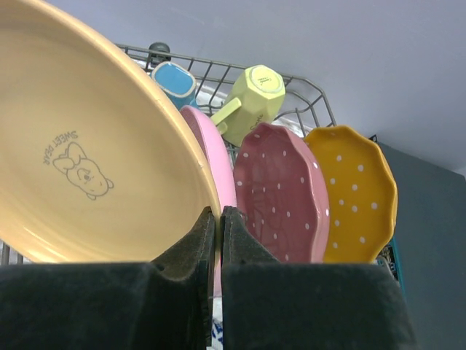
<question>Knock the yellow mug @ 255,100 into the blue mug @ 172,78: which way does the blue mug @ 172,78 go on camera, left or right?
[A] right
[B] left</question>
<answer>B</answer>
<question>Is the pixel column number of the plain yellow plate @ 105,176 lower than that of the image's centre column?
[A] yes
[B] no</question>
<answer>A</answer>
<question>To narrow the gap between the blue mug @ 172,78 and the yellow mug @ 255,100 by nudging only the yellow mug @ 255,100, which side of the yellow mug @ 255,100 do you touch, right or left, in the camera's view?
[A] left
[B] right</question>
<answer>B</answer>
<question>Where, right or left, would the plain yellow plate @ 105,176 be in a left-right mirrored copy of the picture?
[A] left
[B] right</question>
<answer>B</answer>
